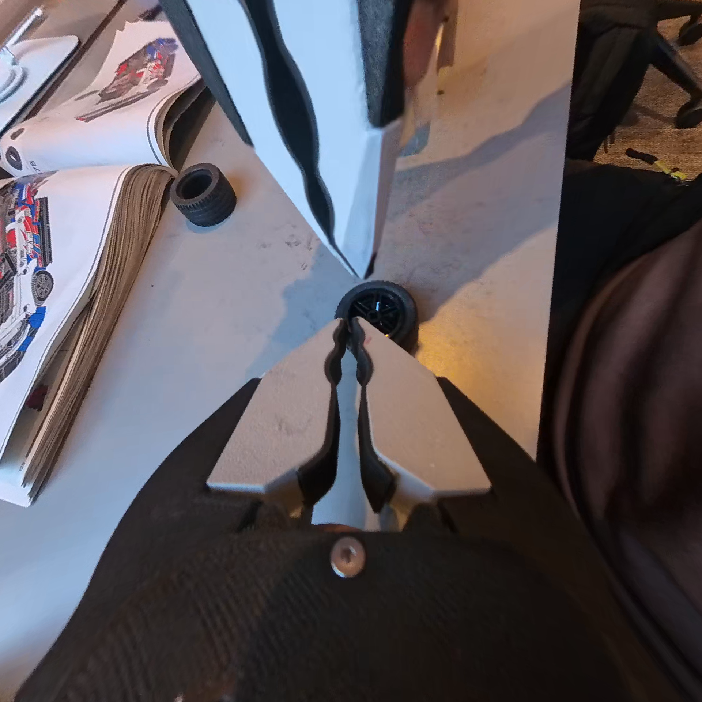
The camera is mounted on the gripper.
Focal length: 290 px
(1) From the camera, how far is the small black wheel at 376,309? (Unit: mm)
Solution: 155 millimetres
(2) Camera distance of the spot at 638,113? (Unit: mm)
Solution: 964 millimetres
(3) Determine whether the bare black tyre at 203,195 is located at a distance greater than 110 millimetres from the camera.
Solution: yep
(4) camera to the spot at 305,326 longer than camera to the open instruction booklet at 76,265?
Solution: nope
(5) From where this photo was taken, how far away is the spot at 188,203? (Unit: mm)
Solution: 213 millimetres
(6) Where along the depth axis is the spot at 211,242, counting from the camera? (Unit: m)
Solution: 0.227 metres
